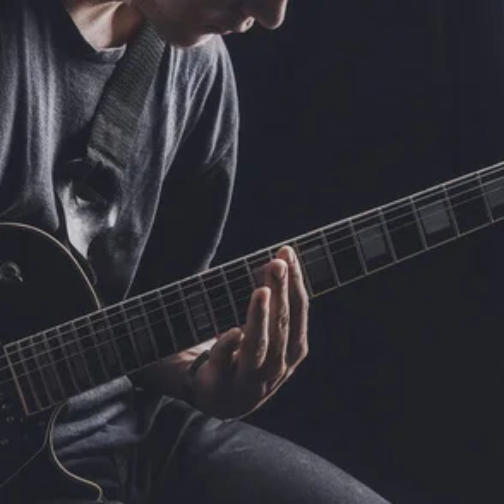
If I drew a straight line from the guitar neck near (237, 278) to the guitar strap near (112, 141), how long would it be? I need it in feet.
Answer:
0.5 ft
